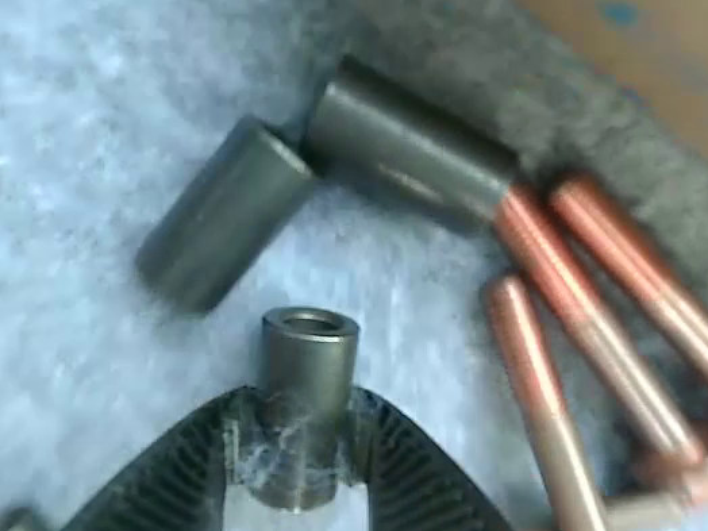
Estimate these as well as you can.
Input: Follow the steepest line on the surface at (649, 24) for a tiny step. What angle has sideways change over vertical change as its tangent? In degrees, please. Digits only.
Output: 0
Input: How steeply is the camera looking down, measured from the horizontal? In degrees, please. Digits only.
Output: 73
